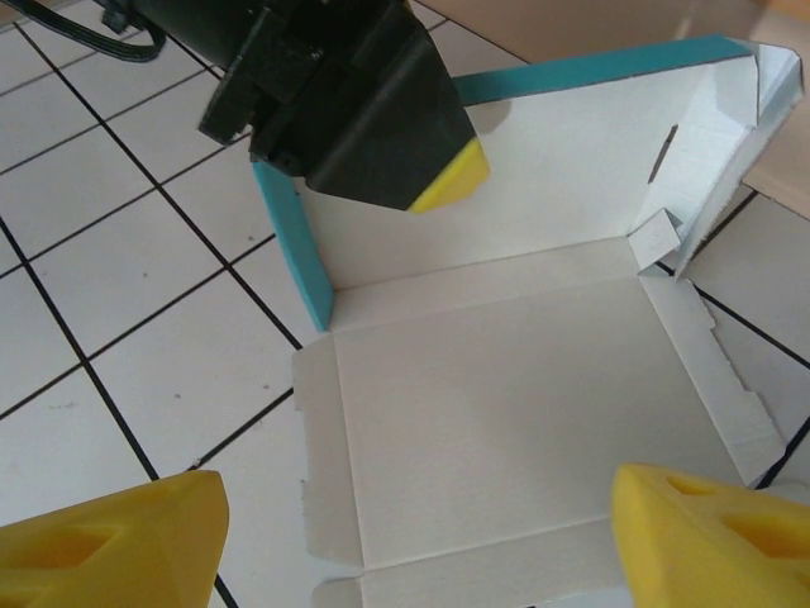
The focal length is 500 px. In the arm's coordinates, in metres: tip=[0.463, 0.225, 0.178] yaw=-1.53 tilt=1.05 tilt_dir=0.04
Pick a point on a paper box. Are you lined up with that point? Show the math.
Paper box: pixel (513, 354)
Where the gripper would land, going straight down: (417, 581)
Error right in the image ≈ 0.058 m
Error up in the image ≈ 0.113 m
Image right, in the arm's axes = (cos(yaw), sin(yaw)) = (cos(-1.53), sin(-1.53)) = (0.041, -0.999)
Image up, in the arm's axes = (-sin(yaw), cos(yaw)) = (0.999, 0.041)
Move = error right × image right + error up × image up = 0.058 × (0.041, -0.999) + 0.113 × (0.999, 0.041) = (0.115, -0.053) m
Target = tip + move = (0.463, 0.225) + (0.115, -0.053) = (0.578, 0.172) m
Distance to move = √(0.115² + (-0.053)²) = 0.127 m
Lined up (within 0.02 m)? 0.127 ≥ 0.02, so no
